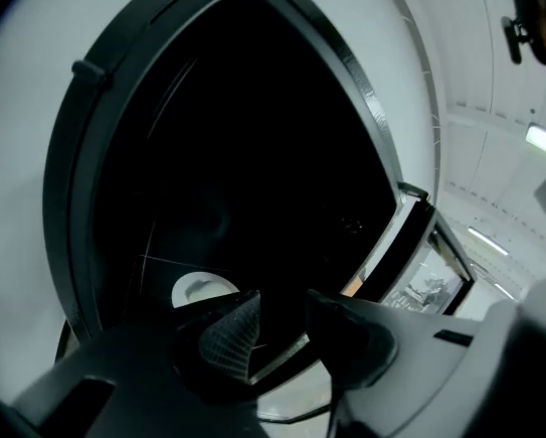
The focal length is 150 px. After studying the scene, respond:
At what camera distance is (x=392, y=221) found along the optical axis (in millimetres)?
212

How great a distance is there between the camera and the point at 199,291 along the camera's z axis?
0.855ft

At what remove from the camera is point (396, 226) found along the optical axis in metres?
0.212

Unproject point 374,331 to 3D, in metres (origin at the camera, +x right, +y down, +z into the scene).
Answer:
(0.039, 0.045, 0.044)

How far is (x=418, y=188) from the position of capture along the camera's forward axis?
186 mm

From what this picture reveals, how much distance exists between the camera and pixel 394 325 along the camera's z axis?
0.144ft

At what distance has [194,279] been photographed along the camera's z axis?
0.916 feet

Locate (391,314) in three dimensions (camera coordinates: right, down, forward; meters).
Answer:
(0.053, 0.044, 0.051)

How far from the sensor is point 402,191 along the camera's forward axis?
194 mm

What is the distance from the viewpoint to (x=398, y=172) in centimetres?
16.8

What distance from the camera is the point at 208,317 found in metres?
0.060
